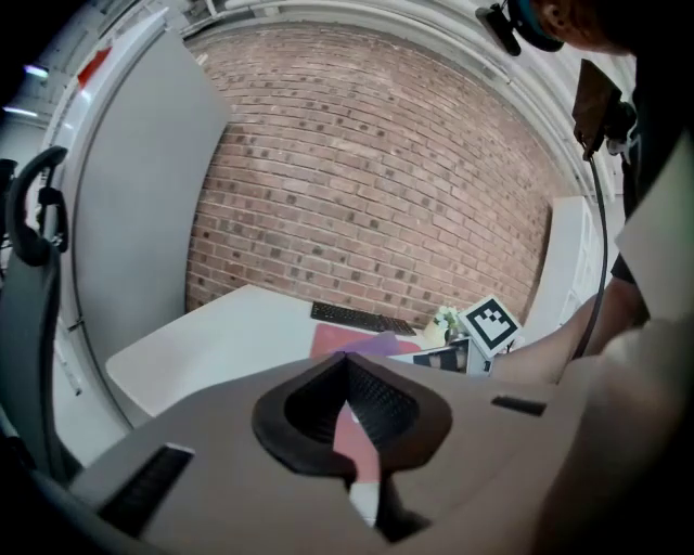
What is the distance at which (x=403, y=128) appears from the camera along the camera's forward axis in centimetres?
58.6

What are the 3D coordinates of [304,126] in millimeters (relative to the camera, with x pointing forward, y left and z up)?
(560, 180, 657)

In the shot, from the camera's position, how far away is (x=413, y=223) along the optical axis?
682 millimetres

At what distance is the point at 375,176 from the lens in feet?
2.064

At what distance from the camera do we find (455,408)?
0.043 meters

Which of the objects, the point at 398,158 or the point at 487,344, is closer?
the point at 487,344

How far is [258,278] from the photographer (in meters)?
0.675

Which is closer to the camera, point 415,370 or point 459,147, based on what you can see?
point 415,370

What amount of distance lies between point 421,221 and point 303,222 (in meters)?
0.520

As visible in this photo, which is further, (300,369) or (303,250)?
(303,250)

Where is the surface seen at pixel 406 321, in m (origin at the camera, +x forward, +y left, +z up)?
(0.730, -0.287, -0.218)

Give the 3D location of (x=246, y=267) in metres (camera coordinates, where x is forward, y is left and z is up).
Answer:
(0.662, 0.437, 0.036)

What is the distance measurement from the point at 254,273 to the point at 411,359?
2.280 feet

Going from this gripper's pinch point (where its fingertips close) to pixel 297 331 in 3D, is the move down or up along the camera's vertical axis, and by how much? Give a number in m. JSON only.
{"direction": "down", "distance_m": 0.112}

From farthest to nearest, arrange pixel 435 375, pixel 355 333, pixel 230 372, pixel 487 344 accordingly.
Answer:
pixel 355 333
pixel 230 372
pixel 487 344
pixel 435 375

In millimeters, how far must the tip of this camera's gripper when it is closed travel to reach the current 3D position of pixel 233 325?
412

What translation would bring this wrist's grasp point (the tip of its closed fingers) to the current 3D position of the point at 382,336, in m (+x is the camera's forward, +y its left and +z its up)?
(0.122, -0.047, -0.038)

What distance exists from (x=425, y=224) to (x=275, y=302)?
28.42 inches

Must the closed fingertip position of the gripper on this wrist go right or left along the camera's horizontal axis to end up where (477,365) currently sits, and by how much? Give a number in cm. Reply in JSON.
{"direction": "right", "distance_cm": 13.4}

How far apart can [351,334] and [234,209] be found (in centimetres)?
70.7

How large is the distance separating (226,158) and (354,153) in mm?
587

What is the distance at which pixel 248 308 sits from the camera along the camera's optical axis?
0.486 metres

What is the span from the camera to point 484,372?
129mm

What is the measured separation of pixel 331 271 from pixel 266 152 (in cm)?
60.5

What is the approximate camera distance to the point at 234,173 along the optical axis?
1.893 feet

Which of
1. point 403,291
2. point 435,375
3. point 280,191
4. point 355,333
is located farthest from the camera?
point 403,291

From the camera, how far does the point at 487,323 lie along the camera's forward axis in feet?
0.499
